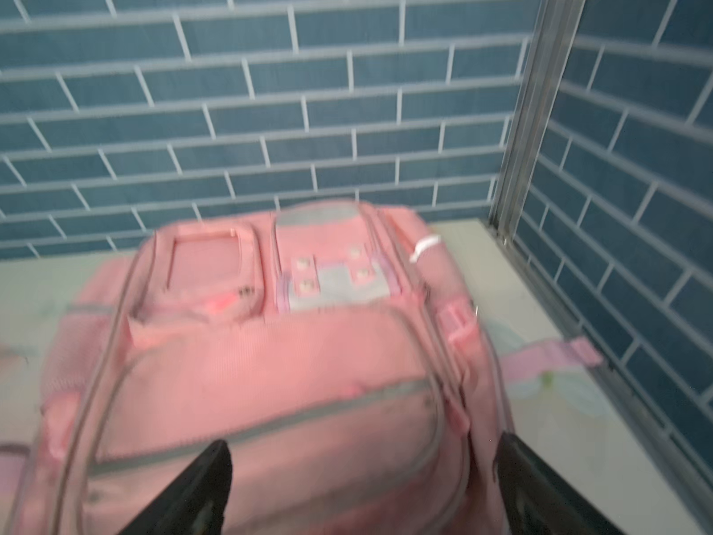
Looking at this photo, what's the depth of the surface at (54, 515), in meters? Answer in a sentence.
Looking through the camera, the surface at (54, 515) is about 0.160 meters away.
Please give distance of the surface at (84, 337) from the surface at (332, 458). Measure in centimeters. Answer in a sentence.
The estimated distance from the surface at (332, 458) to the surface at (84, 337) is 24.1 centimeters.
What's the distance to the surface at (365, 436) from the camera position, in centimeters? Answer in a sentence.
The range from the camera to the surface at (365, 436) is 18.3 centimeters.
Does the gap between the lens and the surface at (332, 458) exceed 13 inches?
No.
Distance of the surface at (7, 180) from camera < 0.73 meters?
Yes.
